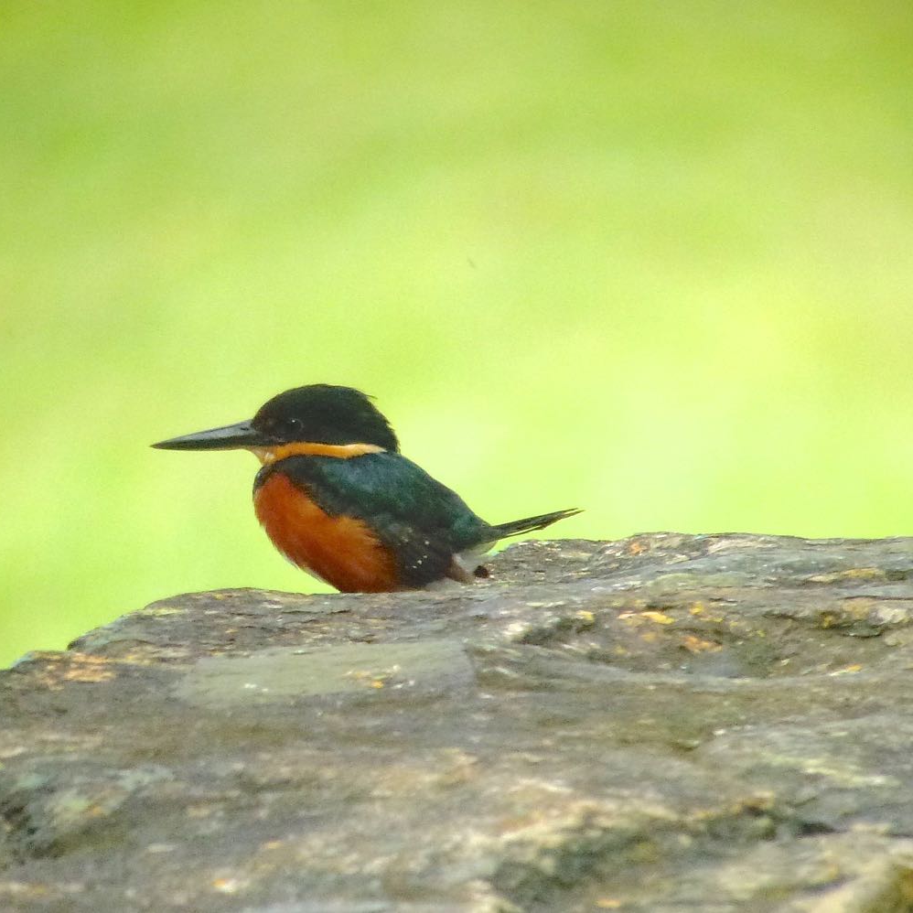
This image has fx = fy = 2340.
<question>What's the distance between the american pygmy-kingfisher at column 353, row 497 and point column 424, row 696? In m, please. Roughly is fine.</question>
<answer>0.19 meters.</answer>
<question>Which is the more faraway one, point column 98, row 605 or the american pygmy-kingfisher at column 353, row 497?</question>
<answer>Point column 98, row 605.</answer>
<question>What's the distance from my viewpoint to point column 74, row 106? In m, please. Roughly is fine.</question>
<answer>0.82 meters.</answer>
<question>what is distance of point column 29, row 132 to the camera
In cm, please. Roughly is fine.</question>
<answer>82 centimeters.</answer>
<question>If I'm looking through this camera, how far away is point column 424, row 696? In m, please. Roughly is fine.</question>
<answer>0.43 meters.</answer>
